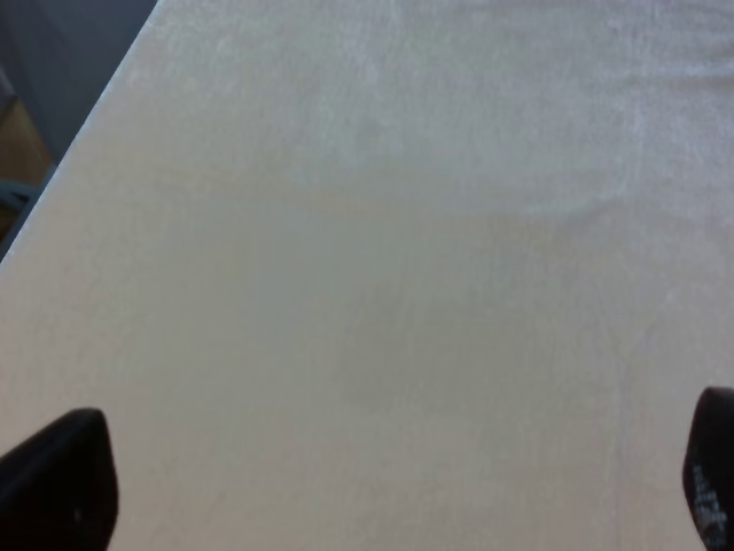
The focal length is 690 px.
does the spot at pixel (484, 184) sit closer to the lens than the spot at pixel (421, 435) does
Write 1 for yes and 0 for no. 0
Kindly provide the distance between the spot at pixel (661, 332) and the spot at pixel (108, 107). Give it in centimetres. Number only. 36.7
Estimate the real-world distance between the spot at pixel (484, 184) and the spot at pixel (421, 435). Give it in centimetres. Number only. 17.7
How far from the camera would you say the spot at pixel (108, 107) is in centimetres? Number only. 45.7
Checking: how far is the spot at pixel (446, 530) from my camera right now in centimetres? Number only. 31.4
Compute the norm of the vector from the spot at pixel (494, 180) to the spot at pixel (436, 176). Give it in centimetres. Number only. 3.7
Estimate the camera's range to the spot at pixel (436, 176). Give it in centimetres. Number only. 44.4
